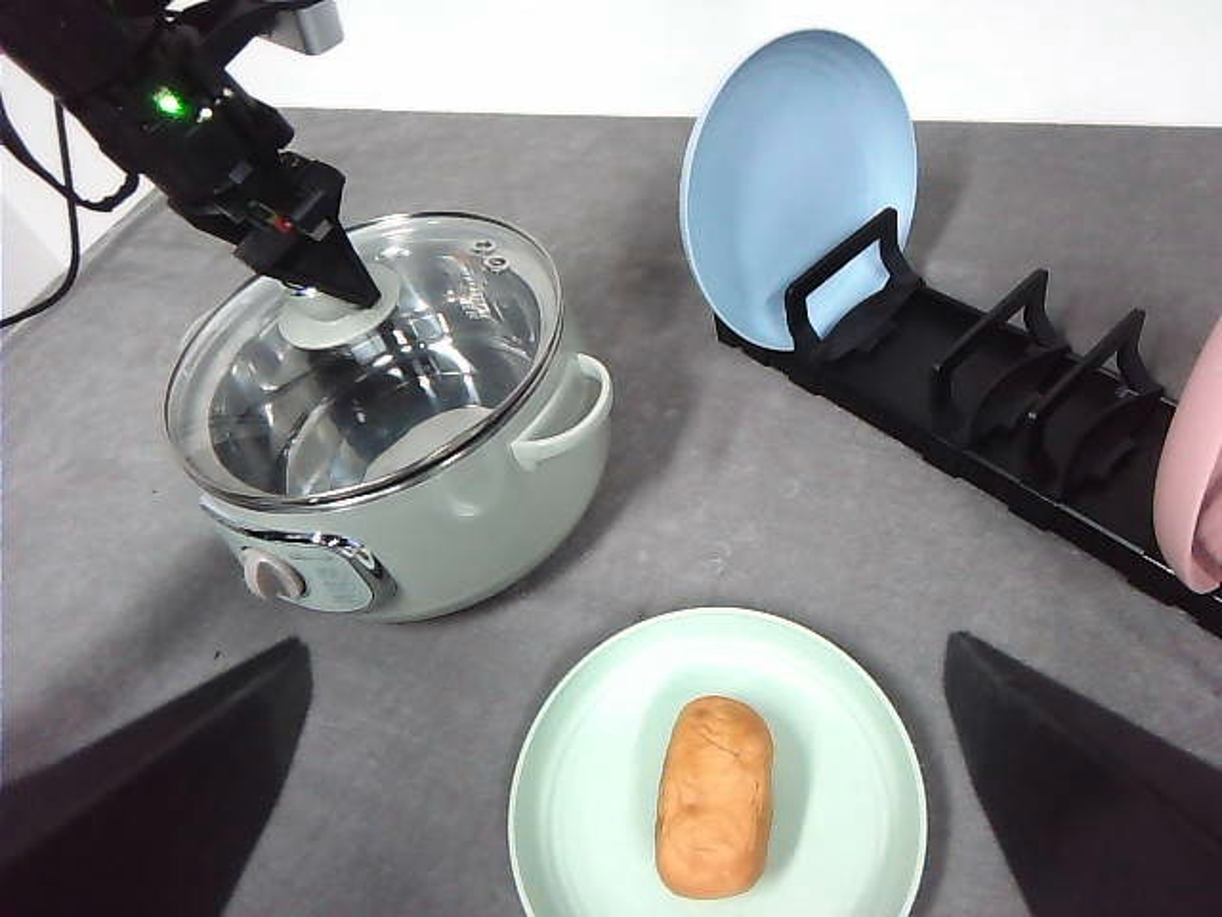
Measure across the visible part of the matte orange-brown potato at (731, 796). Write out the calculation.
Physical size ≈ 5.0 cm
Opposite edges: (660, 795), (771, 798)
Size in the image = √((771 − 660)² + (798 − 795)²) = 111 px
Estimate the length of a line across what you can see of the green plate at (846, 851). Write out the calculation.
Physical size ≈ 19.7 cm
Opposite edges: (518, 762), (917, 762)
Size in the image = 917 − 518 = 399 px
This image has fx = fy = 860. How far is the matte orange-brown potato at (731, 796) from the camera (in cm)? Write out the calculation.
Depth = focal length × physical size ÷ size in the image = 860 × 5.0 ÷ 111 = 38.7 cm
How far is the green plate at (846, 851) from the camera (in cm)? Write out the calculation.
Depth = focal length × physical size ÷ size in the image = 860 × 19.7 ÷ 399 = 42.5 cm
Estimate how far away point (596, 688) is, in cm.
47.3
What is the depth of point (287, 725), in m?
0.105
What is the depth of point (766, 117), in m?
0.552
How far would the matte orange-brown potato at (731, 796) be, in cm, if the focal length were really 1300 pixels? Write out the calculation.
Depth = focal length × physical size ÷ size in the image = 1300 × 5.0 ÷ 111 = 58.6 cm
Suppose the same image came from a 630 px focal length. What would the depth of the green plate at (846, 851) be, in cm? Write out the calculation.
Depth = focal length × physical size ÷ size in the image = 630 × 19.7 ÷ 399 = 31.1 cm
